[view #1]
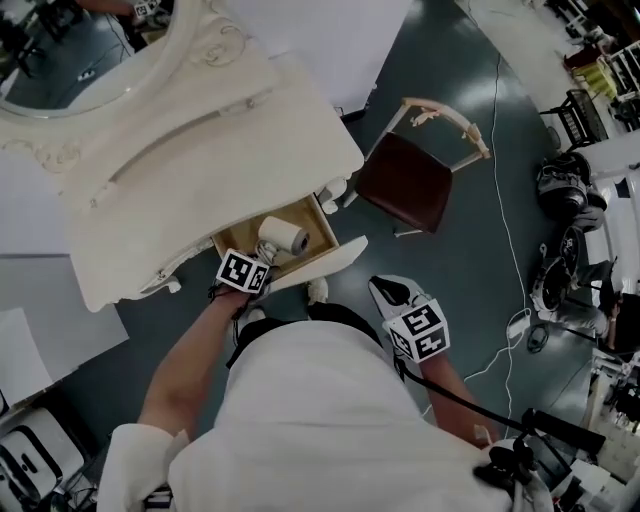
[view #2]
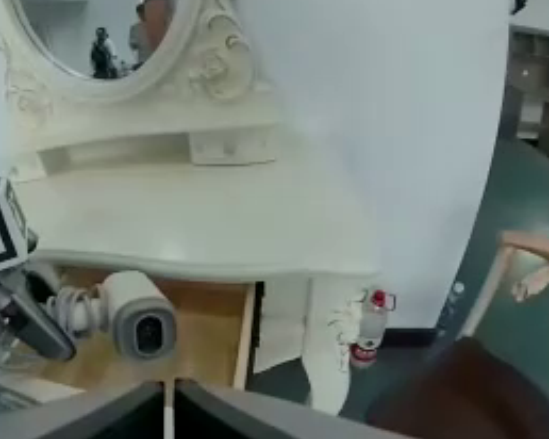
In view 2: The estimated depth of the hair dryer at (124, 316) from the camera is 26.3 cm.
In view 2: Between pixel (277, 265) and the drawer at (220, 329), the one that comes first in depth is pixel (277, 265).
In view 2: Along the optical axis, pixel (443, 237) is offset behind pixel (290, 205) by 38.1 cm.
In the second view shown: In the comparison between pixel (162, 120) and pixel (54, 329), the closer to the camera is pixel (54, 329).
